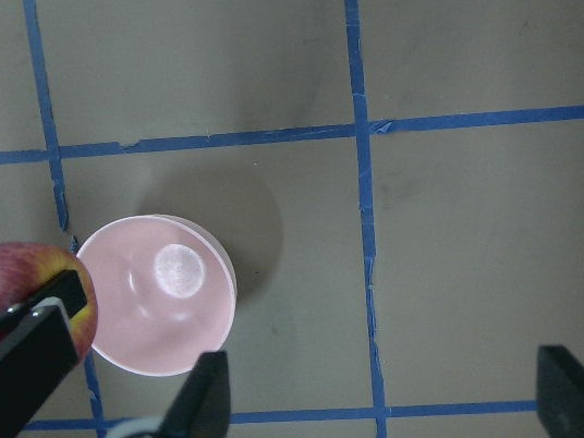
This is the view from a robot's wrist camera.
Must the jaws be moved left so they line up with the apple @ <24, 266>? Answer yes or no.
yes
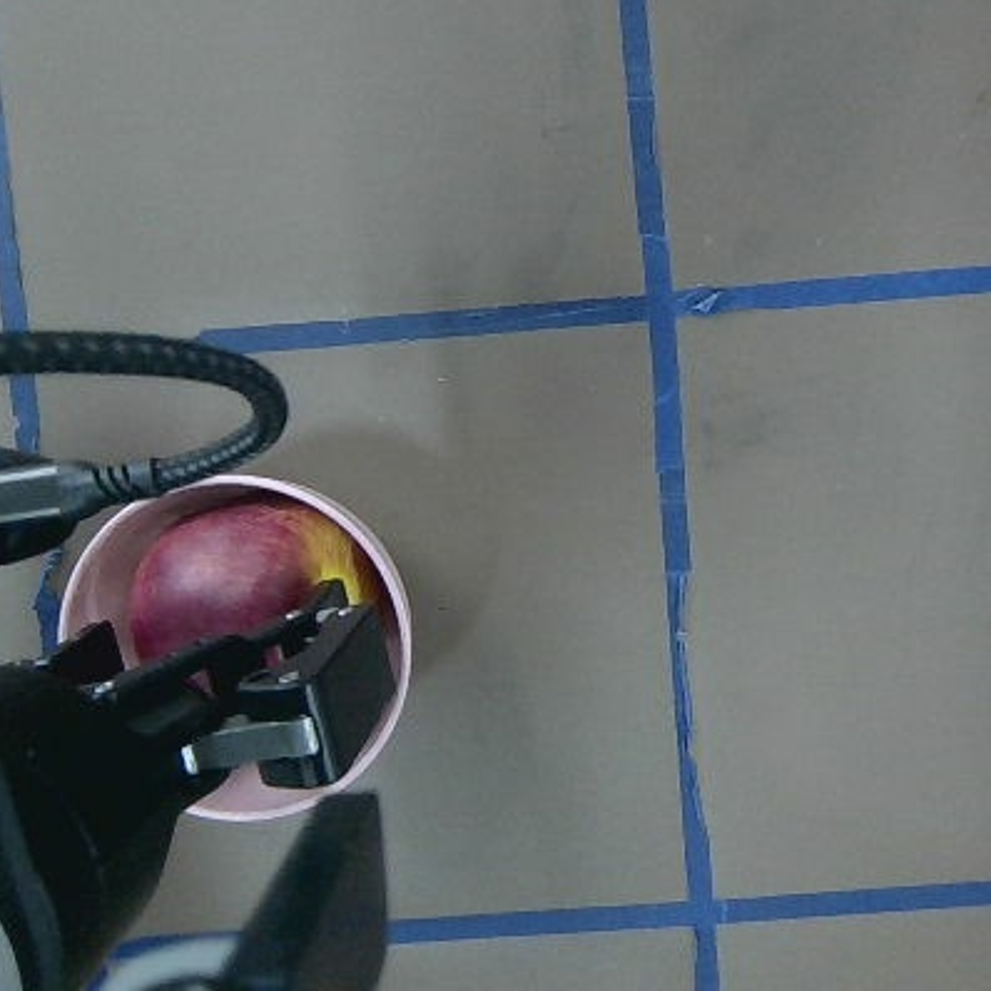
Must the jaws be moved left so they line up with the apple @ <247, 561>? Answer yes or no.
yes
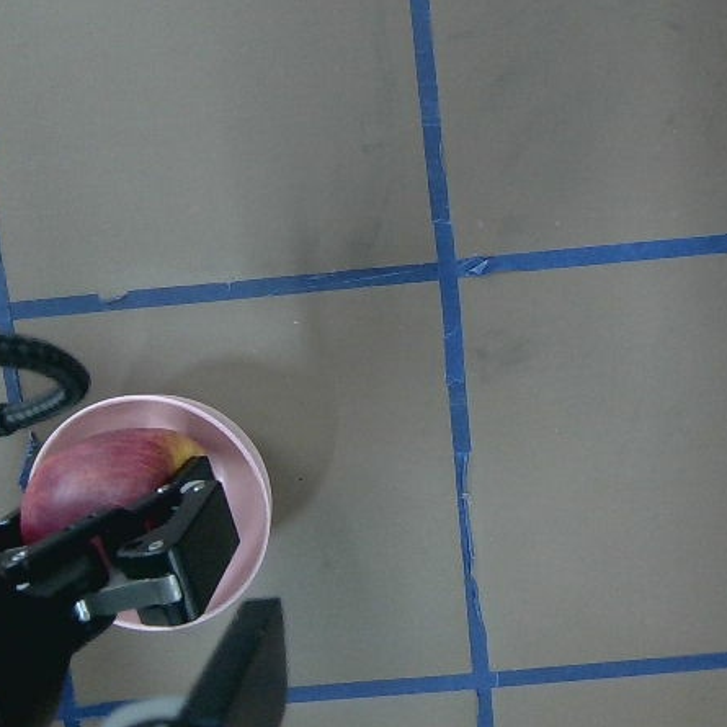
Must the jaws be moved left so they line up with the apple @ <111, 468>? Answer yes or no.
yes
